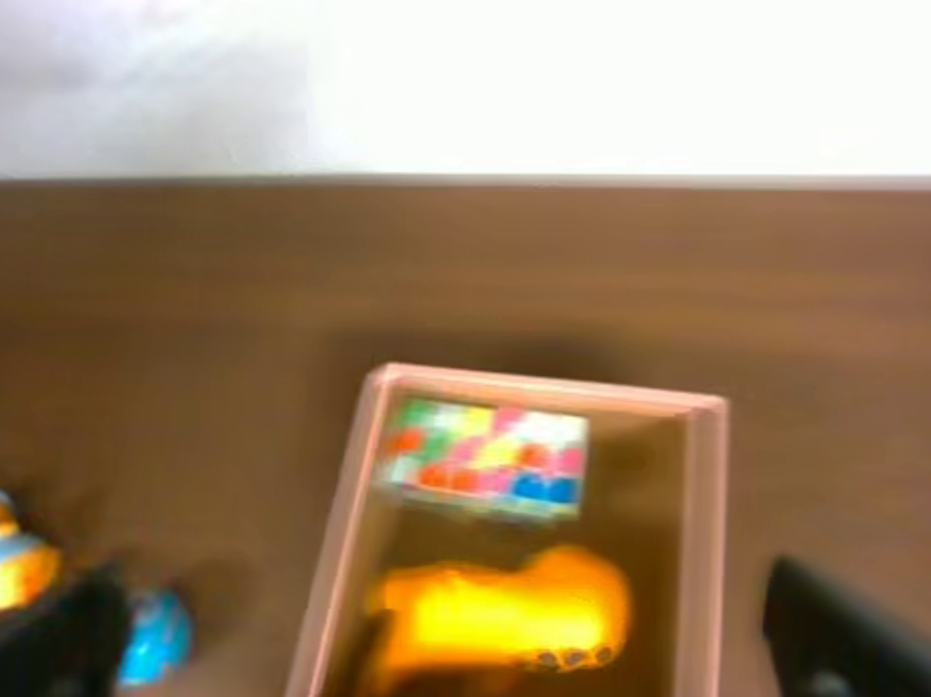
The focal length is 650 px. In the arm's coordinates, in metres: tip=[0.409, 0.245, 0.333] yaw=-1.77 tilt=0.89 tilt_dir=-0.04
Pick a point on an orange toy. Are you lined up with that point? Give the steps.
Orange toy: at (539, 619)
Where the gripper would land, going straight down: (534, 649)
Offset right in the image ~ 0.004 m
Offset up in the image ~ 0.014 m
Image right, in the arm's axes = (cos(yaw), sin(yaw)) = (cos(-1.77), sin(-1.77)) = (-0.198, -0.980)
Image up, in the arm's axes = (-sin(yaw), cos(yaw)) = (0.980, -0.198)
Move = offset right * image right + offset up * image up = 0.004 * (-0.198, -0.980) + 0.014 * (0.980, -0.198) = (0.013, -0.007) m
New position = tip + move = (0.409, 0.245) + (0.013, -0.007) = (0.422, 0.238) m
Length of the move = sqrt(0.013**2 + (-0.007)**2) = 0.015 m
Lined up (within 0.02 m)? 0.015 < 0.02, so yes
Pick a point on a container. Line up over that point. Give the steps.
Container: at (649, 521)
Where the gripper would land, going straight down: (534, 649)
Offset right in the image ~ 0.075 m
Offset up in the image ~ 0.075 m
Image right, in the arm's axes = (cos(yaw), sin(yaw)) = (cos(-1.77), sin(-1.77)) = (-0.198, -0.980)
Image up, in the arm's axes = (-sin(yaw), cos(yaw)) = (0.980, -0.198)
Move = offset right * image right + offset up * image up = 0.075 * (-0.198, -0.980) + 0.075 * (0.980, -0.198) = (0.059, -0.088) m
New position = tip + move = (0.409, 0.245) + (0.059, -0.088) = (0.468, 0.157) m
Length of the move = sqrt(0.059**2 + (-0.088)**2) = 0.106 m
Already lined up (within 0.02 m)? 0.106 >= 0.02, so no
